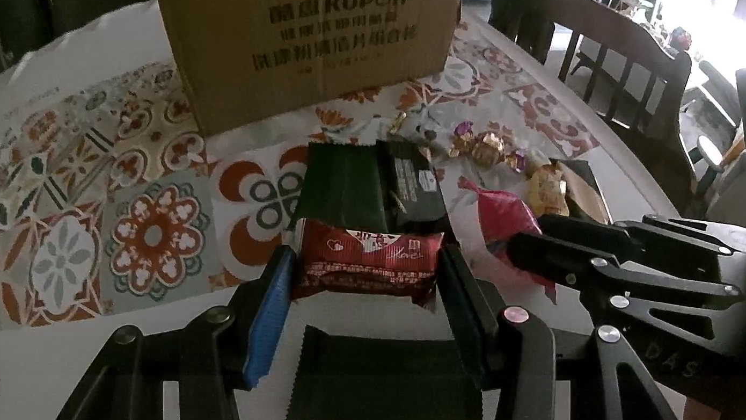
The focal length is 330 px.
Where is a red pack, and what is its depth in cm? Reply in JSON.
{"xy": [338, 260], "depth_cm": 11.3}
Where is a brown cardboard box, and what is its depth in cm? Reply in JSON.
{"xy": [287, 8], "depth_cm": 19.1}
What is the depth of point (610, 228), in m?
0.125
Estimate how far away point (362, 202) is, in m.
0.183
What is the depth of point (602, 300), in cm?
8.4
